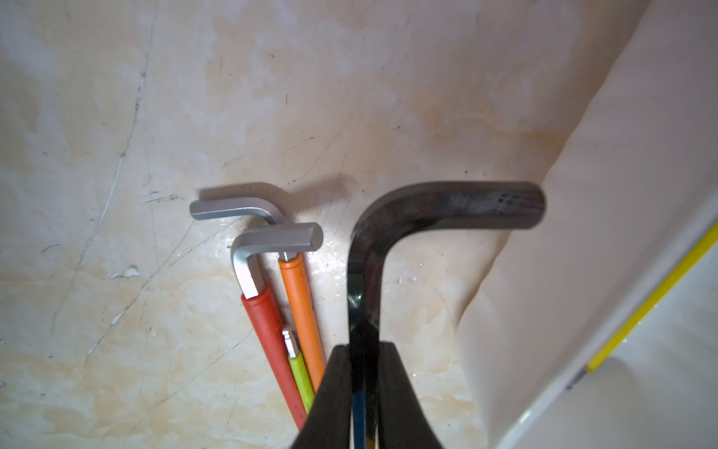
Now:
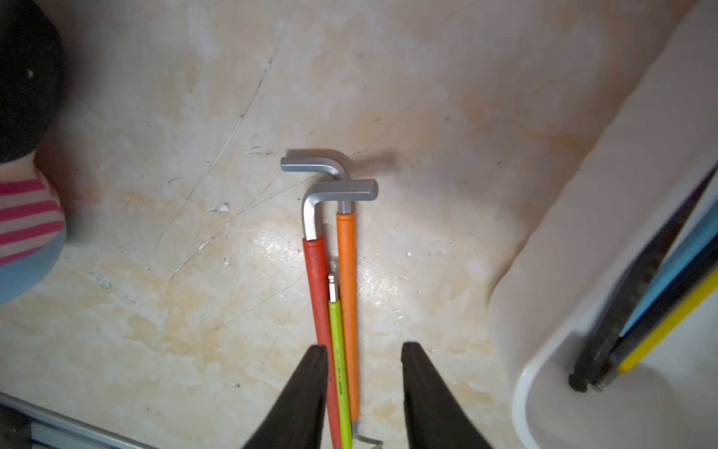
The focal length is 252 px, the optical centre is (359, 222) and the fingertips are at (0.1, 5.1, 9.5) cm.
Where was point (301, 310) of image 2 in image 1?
[260, 365]
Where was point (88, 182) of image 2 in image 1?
out of view
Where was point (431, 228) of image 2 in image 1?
[396, 255]
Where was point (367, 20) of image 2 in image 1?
[271, 4]
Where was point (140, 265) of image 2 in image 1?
[37, 354]
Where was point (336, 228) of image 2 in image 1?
[281, 276]
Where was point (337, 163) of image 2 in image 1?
[267, 201]
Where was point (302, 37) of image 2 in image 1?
[183, 36]
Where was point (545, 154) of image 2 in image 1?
[517, 155]
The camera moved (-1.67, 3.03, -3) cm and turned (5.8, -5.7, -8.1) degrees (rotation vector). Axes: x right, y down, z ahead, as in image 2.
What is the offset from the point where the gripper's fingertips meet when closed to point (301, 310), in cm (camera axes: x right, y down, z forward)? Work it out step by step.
Match in image 1: (260, 365)
Lens distortion: small
With the camera's turn undone = (260, 365) rotated by (-5.8, 5.7, 8.1) degrees = (262, 380)
Shift in y = 380 - 310 = 70 px
Pixels from centre = 380 - 222 = 158 px
Depth = (focal length * move down - pixels from centre * move ahead) / shift = (252 * 3.03 - 158 * (-3)) / 70 = (763.56 - (-474)) / 70 = 1237.56 / 70 = 17.7 cm
Right of the camera ≈ -4.0 cm
Down from the camera ≈ 5.8 cm
Offset = (right, down, depth) - fingertips = (-4.0, 5.8, 17.7) - (0.1, 5.1, 9.5) = (-4.1, 0.7, 8.2) cm
Is that point where the fingertips would close? no
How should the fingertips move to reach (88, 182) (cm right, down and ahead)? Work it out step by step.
Match in image 1: out of view, so can't triangulate
Estimated depth ≈ 17.0 cm
Right of the camera ≈ -18.3 cm
Down from the camera ≈ -2.5 cm
Offset = (right, down, depth) - fingertips = (-18.3, -2.5, 17.0) - (0.1, 5.1, 9.5) = (-18.4, -7.6, 7.5) cm
Is that point where the fingertips would close? no
